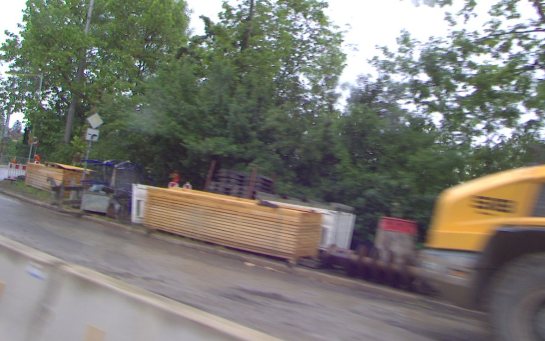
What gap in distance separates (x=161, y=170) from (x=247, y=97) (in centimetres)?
388

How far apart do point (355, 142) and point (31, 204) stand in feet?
35.9

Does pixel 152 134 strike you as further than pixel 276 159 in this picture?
Yes

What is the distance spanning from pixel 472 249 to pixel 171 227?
8.12m

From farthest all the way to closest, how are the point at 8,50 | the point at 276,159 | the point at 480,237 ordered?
the point at 8,50
the point at 276,159
the point at 480,237

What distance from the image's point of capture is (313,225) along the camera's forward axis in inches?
392

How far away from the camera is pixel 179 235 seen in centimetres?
1155

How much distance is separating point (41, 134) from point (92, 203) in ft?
49.1

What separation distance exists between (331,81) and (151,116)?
6010mm

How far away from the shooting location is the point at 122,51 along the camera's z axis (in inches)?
1109

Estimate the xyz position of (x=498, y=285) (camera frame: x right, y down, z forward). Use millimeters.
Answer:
(2364, 1157, 4634)

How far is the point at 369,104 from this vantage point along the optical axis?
16.0 metres

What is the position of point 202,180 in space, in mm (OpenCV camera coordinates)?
(-2164, 318, 14260)

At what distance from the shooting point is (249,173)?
12725mm

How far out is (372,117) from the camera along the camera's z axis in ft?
42.8

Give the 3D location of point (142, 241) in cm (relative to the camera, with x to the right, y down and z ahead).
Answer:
(-311, 165, 1116)

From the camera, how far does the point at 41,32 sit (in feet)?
77.3

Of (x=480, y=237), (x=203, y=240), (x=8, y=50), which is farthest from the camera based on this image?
(x=8, y=50)

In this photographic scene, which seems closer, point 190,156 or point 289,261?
point 289,261

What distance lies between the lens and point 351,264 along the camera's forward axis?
28.9 feet

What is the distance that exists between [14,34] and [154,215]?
74.3 ft

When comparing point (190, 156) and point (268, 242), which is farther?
point (190, 156)

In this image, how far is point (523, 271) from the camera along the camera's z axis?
4.19 meters
